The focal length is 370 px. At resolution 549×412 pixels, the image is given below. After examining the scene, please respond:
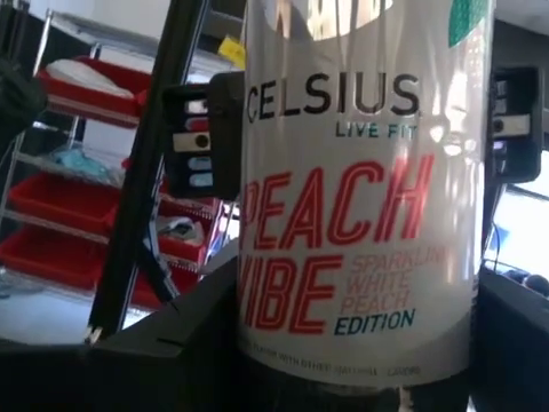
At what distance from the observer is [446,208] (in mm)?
66

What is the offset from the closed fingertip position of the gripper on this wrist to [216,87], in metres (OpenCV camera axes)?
(-0.046, -0.069, 0.055)

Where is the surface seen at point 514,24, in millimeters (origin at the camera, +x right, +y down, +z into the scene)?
(2009, -1524, 2909)

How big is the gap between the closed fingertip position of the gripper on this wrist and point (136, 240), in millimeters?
438

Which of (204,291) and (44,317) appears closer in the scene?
(204,291)

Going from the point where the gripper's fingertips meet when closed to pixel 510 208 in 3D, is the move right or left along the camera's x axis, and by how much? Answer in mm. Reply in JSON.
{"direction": "right", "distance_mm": 2071}

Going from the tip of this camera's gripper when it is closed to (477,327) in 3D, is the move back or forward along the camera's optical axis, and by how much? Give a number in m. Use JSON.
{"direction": "back", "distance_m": 0.031}

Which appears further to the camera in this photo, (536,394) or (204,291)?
(204,291)

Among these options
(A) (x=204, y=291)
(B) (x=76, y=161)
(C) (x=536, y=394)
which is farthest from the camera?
(B) (x=76, y=161)

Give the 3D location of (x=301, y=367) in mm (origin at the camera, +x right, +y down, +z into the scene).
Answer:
(5, 29, 67)

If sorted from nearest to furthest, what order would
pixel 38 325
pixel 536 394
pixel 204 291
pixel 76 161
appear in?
pixel 536 394 → pixel 204 291 → pixel 38 325 → pixel 76 161

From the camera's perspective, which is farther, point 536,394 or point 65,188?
point 65,188

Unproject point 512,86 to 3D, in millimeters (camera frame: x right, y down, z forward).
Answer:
(112, -56, 163)

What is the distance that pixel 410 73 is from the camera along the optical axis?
0.07 metres

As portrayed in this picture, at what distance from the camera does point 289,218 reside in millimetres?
68

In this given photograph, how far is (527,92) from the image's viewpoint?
157 mm

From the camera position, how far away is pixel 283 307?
6.9 cm

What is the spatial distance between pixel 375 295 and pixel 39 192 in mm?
2709

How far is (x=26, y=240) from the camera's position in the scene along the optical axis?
238.2 cm

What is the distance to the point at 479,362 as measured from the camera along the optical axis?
0.08 m

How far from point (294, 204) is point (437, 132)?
0.096 ft

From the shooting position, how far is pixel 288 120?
0.07m

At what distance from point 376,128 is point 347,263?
0.96 inches

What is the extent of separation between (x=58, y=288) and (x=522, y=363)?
2624 millimetres

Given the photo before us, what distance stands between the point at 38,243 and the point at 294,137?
2727 millimetres

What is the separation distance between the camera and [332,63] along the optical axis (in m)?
0.07
